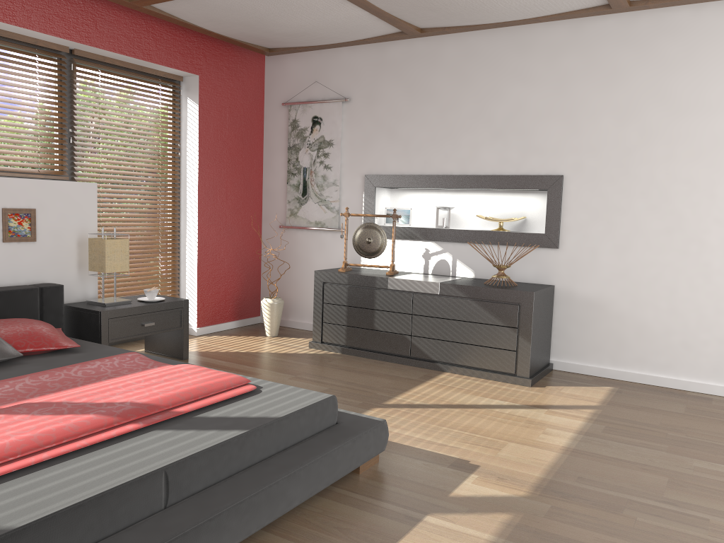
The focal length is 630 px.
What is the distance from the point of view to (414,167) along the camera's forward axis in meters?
4.94

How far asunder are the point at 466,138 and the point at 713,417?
8.10 ft

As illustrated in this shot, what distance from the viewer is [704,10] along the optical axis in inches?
152

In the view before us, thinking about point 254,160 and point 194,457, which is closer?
point 194,457

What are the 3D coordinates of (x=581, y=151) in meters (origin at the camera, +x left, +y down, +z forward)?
(-1.50, -0.82, 4.28)

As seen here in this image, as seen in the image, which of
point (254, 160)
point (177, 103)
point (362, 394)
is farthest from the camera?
point (254, 160)

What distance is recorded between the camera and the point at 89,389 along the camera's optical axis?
2420mm

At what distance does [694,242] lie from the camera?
396 cm

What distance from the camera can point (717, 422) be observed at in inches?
134

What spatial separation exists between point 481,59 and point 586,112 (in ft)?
2.89

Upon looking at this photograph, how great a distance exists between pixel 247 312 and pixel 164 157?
1.56 meters

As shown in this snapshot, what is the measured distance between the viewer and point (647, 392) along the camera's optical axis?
13.0 feet

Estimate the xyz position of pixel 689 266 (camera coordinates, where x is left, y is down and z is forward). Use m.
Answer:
(-2.08, -0.03, 3.98)

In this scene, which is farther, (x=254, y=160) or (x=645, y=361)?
(x=254, y=160)

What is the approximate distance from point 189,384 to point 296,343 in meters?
2.48

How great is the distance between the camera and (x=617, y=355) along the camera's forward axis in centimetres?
425

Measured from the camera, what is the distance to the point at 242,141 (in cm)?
547

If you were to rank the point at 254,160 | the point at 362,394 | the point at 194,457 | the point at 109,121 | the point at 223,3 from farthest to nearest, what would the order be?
the point at 254,160, the point at 109,121, the point at 223,3, the point at 362,394, the point at 194,457

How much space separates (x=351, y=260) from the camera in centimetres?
530

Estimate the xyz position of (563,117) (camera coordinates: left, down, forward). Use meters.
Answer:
(-1.39, -1.07, 4.33)

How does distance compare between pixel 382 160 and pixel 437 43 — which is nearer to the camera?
pixel 437 43

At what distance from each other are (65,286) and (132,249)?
0.80 meters

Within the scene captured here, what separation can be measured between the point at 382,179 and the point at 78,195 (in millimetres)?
2257
